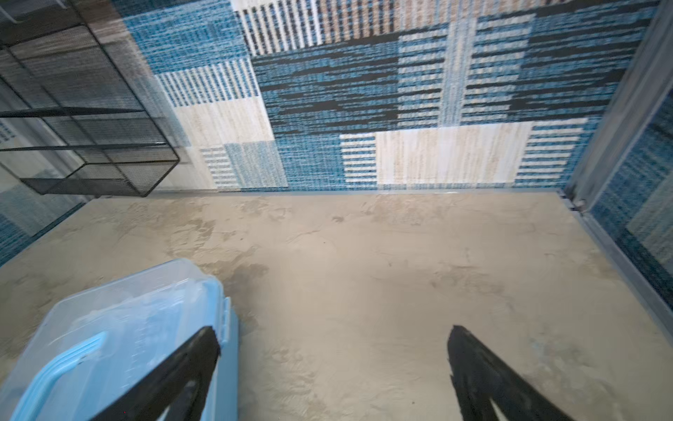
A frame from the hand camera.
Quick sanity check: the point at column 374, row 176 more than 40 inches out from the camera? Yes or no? no
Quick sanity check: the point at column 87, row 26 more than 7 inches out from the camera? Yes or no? yes
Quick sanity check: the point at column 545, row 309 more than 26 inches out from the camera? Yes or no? no
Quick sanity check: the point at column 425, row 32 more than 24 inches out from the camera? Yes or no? no
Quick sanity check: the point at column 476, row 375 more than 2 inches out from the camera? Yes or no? yes
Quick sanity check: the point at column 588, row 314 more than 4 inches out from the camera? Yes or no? yes
